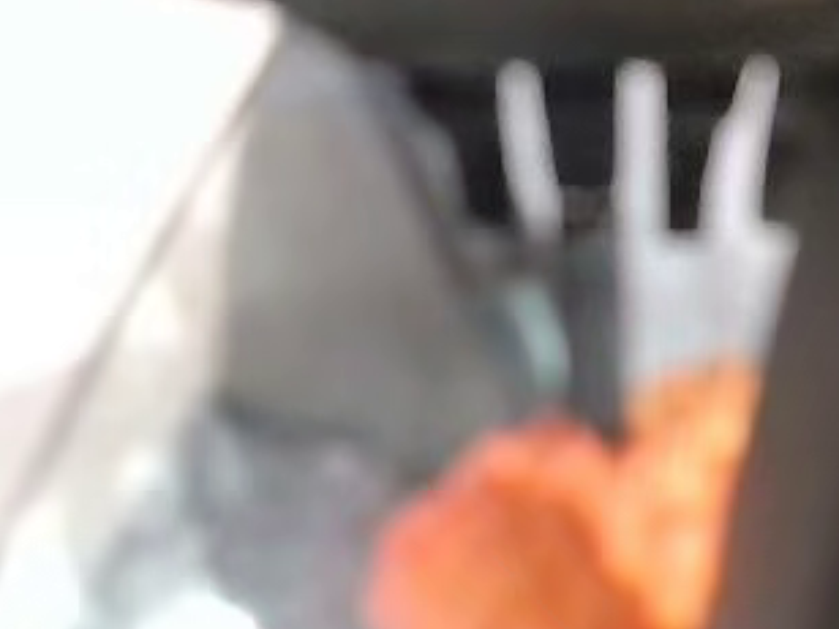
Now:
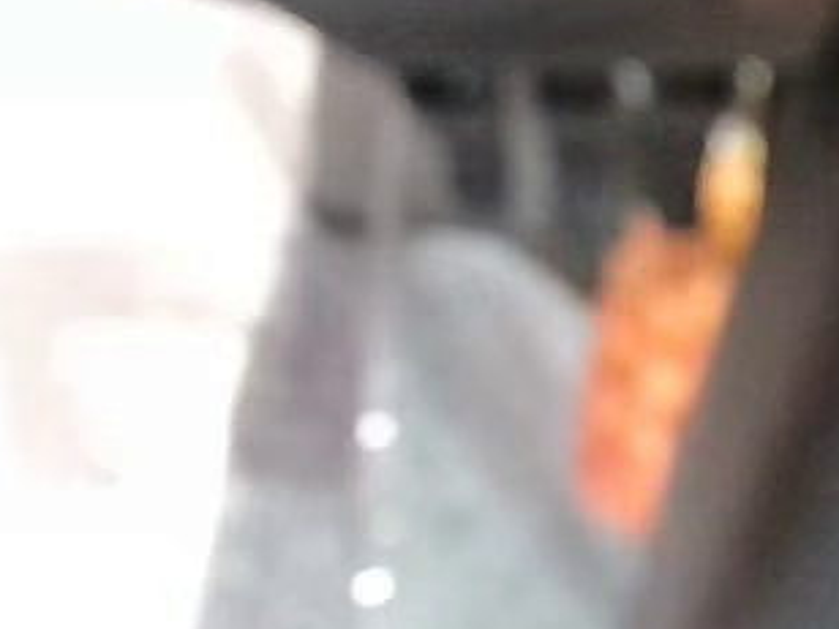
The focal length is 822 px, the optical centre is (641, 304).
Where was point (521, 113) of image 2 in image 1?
moved
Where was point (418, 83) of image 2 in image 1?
on the gripper
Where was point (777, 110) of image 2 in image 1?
on the gripper
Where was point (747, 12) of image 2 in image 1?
on the gripper
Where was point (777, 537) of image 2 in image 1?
on the gripper
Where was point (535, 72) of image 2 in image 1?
on the gripper
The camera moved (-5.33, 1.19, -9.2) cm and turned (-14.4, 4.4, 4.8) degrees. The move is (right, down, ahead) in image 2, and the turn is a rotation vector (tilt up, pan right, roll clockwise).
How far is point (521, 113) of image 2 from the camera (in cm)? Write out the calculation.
Match in image 1: it moved, so can't triangulate
Depth ≈ 9.8 cm
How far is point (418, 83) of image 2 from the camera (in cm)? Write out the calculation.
Match in image 1: it moves with the camera, so can't triangulate
Depth ≈ 10.0 cm
